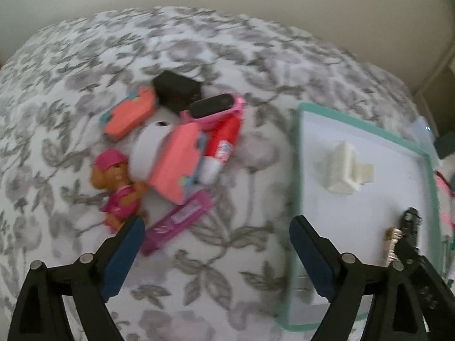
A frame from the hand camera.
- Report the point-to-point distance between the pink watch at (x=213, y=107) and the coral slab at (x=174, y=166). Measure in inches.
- About 2.5 inches
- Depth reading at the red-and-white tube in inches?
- About 7.1 inches
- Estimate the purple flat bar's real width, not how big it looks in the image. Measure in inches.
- About 0.7 inches
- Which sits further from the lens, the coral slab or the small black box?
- The small black box
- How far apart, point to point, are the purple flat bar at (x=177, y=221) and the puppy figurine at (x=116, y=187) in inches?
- About 2.4 inches
